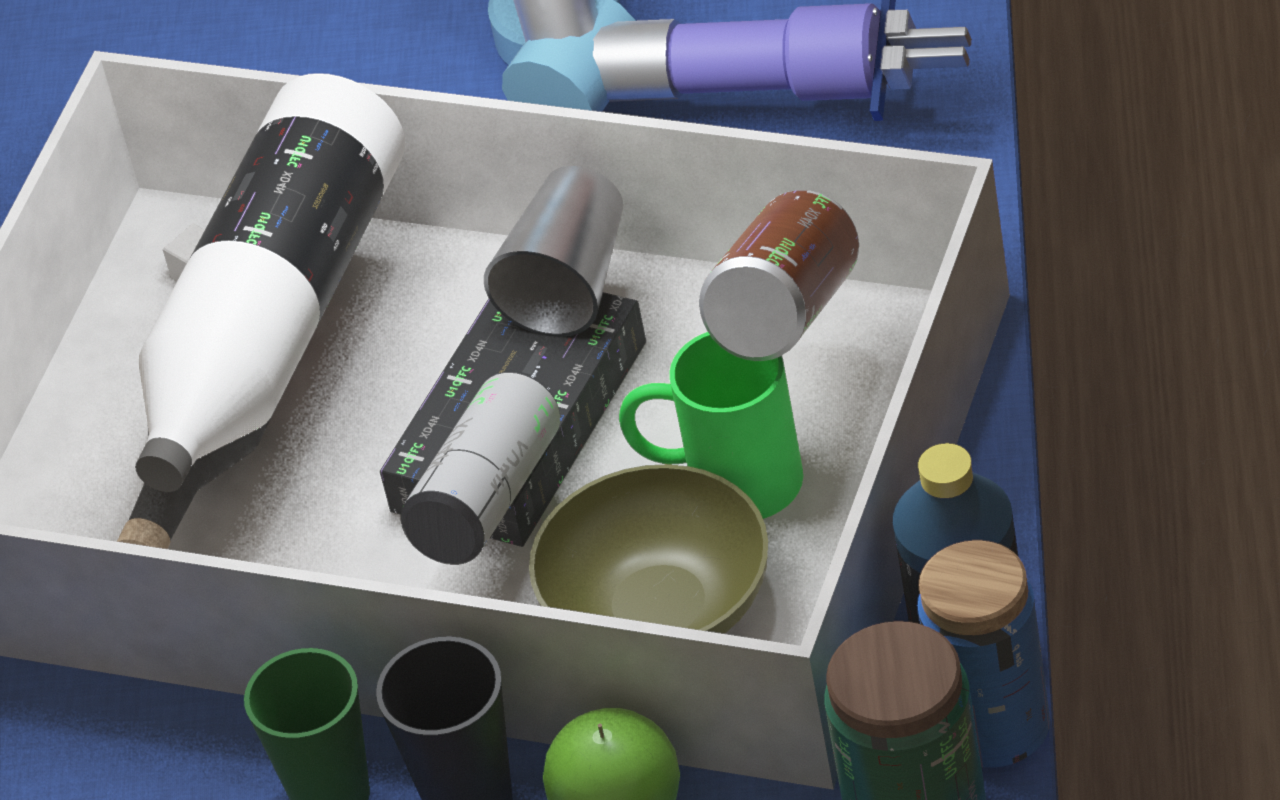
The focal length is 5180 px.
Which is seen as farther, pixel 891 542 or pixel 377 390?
pixel 377 390

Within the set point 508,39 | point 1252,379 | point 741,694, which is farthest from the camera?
point 1252,379

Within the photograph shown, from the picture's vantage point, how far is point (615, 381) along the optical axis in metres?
3.23

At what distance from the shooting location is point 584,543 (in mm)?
3127

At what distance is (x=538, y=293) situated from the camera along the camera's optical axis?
10.611 ft

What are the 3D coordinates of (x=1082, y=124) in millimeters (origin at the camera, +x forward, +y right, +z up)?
(4525, 386, 240)

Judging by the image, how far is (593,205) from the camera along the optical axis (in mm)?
3210

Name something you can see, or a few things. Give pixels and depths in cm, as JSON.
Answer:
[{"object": "bowl", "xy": [653, 549], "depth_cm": 313.4}, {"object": "jar", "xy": [902, 717], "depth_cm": 285.1}]

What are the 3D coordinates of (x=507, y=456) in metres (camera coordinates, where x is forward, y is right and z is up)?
(3.078, -0.079, -0.034)

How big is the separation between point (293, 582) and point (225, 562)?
0.145 feet

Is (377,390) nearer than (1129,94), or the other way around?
(377,390)

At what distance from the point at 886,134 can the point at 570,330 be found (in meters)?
0.28

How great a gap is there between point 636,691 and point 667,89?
49.7 centimetres

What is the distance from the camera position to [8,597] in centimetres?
311.3

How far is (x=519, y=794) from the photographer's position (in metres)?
3.03

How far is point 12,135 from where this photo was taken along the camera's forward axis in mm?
3477

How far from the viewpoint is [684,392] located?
3.13m

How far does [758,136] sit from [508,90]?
218mm
